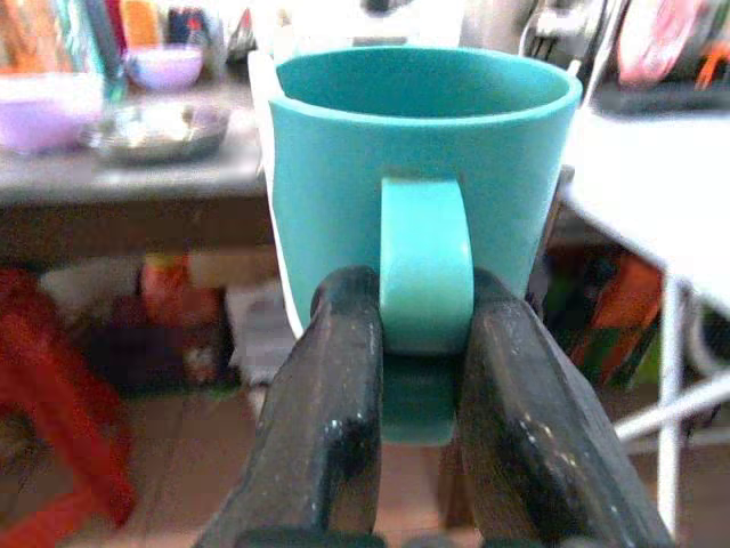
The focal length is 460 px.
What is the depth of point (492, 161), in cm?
8.5
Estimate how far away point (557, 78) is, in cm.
11.2
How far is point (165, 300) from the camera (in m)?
1.10
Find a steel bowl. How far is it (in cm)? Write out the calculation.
Position in the image: (143, 145)
Opposite edges: (80, 137), (226, 130)
Size in the image = √((226 - 80)² + (137 - 130)²) = 146 px
Physical size ≈ 15.8 cm
Depth = focal length × physical size / size in the image = 460 × 15.8 / 146 = 49.8 cm
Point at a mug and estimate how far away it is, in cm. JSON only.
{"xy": [412, 159], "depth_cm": 8.1}
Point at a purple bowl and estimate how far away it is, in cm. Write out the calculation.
Position in the image: (161, 67)
Opposite edges: (126, 67), (201, 67)
Size in the image = 201 - 126 = 75 px
Physical size ≈ 13.4 cm
Depth = focal length × physical size / size in the image = 460 × 13.4 / 75 = 82.2 cm
